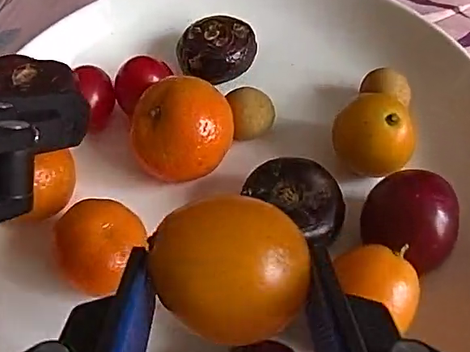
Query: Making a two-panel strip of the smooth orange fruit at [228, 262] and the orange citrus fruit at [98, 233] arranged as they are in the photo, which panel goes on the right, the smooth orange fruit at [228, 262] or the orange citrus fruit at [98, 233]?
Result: The smooth orange fruit
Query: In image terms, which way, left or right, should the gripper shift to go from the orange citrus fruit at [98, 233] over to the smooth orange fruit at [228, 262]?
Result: Right
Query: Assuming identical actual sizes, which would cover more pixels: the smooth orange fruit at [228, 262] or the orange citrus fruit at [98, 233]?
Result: The smooth orange fruit
